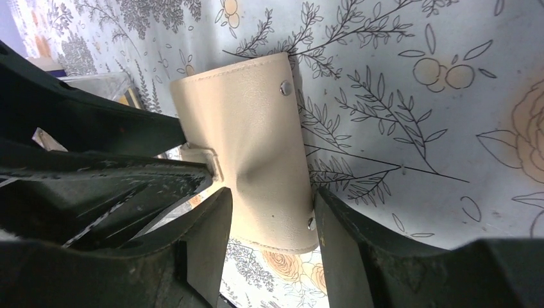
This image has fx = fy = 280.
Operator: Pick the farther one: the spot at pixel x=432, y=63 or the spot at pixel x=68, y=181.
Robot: The spot at pixel x=68, y=181
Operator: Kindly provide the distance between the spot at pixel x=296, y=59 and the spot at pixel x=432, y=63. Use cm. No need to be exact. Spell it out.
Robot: Six centimetres
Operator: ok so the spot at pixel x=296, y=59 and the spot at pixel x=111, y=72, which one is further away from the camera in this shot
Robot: The spot at pixel x=111, y=72
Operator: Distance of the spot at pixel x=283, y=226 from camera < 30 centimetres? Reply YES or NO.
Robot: YES
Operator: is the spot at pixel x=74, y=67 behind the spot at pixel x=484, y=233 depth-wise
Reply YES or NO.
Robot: YES
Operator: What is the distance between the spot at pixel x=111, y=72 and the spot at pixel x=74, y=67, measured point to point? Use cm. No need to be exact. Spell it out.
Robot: Twelve centimetres
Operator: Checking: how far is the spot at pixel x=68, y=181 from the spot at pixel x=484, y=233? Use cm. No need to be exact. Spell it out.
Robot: Eighteen centimetres
